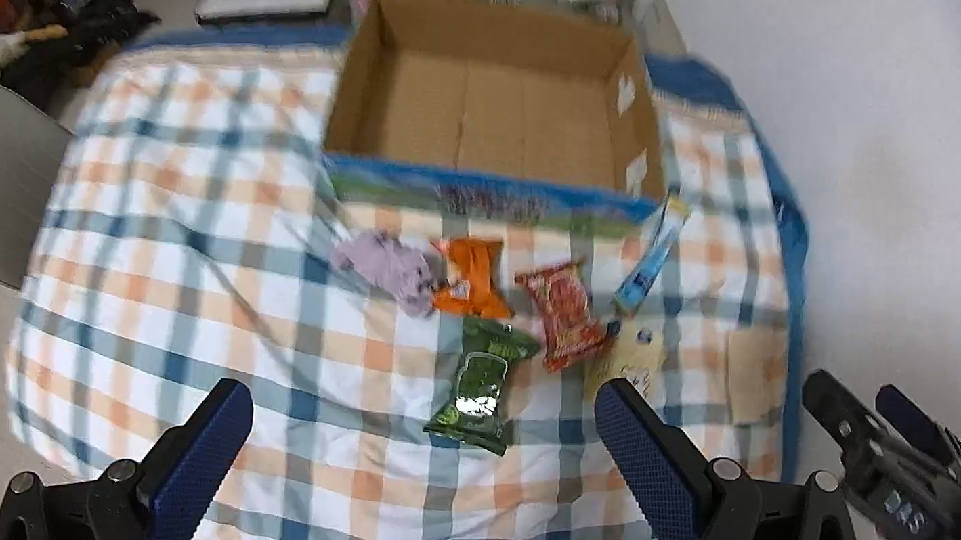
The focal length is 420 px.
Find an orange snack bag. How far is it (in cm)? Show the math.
Location: (470, 294)
Edge pixels: (471, 237), (473, 315)
Span in the image = sqrt((473 - 471)^2 + (315 - 237)^2) = 78 px
Actual span: about 7.7 cm
Depth = focal length * actual span / span in the image = 420 * 7.7 / 78 = 41.5 cm
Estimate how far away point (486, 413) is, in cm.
35.9
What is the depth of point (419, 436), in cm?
37.5
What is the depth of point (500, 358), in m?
0.372
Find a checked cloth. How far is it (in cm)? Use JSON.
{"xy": [180, 270], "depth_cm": 39.3}
